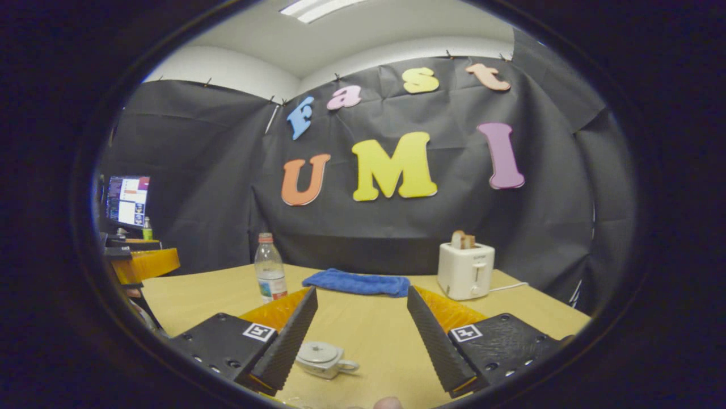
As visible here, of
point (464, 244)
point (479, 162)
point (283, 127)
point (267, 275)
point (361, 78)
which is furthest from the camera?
point (283, 127)

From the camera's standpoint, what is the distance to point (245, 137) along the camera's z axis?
1010 mm

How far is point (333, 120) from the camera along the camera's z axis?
0.916 m

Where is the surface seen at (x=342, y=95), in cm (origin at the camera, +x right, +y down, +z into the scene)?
(-14.6, -83.1, 94.2)

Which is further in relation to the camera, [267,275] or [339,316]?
[339,316]

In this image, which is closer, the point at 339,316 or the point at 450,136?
the point at 339,316

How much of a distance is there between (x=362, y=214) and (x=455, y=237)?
383 millimetres

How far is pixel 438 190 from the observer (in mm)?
626

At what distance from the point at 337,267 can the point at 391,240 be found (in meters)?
0.279

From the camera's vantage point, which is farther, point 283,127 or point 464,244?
point 283,127

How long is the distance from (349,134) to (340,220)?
0.489 m

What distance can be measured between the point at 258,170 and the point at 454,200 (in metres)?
1.208

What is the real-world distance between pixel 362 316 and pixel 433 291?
25.3 cm

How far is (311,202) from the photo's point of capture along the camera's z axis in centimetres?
85.6

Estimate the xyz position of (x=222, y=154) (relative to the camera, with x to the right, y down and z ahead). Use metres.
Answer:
(-0.965, -0.420, 0.882)

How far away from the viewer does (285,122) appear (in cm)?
112.3

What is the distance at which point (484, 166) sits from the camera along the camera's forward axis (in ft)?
1.752

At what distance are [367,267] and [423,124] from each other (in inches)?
29.02

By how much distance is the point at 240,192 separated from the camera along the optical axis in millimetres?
974

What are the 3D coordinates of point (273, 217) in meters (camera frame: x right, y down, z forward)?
(-0.520, 0.053, 0.935)

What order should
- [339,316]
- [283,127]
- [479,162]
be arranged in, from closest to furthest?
[339,316] < [479,162] < [283,127]

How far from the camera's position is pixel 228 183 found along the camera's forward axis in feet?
2.952

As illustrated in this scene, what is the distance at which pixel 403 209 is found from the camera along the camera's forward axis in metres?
0.677
